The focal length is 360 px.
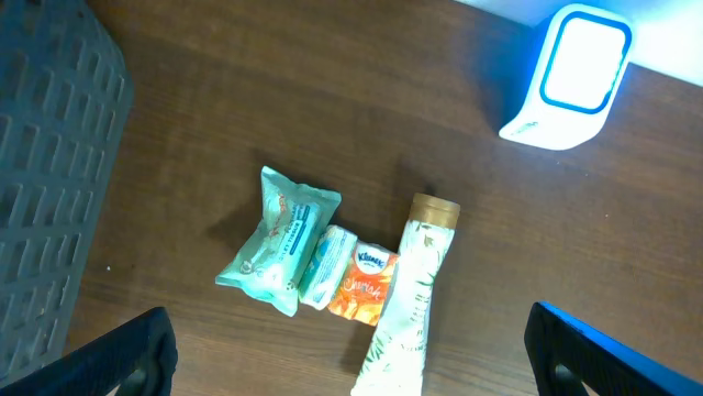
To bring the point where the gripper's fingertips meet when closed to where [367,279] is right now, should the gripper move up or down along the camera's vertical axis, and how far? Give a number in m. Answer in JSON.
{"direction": "down", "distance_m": 0.046}

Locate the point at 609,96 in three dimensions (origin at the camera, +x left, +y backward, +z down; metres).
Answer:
(-0.253, -0.349, -0.101)

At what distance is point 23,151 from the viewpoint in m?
0.21

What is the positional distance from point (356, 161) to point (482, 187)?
14.6 cm

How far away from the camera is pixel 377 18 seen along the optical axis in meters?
0.40

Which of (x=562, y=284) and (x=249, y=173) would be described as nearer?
(x=249, y=173)

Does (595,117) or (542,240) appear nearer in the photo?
(595,117)

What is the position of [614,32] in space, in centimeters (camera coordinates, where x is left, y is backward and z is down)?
(-24.8, -33.5, -15.8)

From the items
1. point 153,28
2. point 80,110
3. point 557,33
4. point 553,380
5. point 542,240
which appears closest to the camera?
point 553,380

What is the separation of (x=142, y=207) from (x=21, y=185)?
13.6cm

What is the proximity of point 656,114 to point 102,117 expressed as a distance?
60.7cm

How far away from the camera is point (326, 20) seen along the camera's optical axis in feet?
1.28

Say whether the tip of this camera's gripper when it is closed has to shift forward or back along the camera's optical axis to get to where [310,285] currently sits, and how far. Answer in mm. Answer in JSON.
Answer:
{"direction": "forward", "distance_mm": 230}

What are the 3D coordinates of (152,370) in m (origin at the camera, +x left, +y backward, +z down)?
(0.049, -0.086, 0.042)

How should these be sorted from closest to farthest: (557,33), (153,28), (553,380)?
(553,380) → (557,33) → (153,28)

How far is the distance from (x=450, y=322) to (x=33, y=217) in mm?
374

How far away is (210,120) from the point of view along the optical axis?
0.36m

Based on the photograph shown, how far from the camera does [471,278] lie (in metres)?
0.39

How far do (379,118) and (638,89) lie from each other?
0.33 metres

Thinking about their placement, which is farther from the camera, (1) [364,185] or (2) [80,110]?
(1) [364,185]

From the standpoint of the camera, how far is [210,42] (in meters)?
0.37

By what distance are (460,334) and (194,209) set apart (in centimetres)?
31.0

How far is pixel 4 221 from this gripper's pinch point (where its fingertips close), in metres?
0.23

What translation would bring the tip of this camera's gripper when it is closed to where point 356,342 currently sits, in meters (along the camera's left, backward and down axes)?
(-0.004, -0.276, 0.116)

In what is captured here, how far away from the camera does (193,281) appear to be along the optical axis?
1.159 ft

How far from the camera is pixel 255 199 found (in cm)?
36.7

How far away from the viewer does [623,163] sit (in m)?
0.43
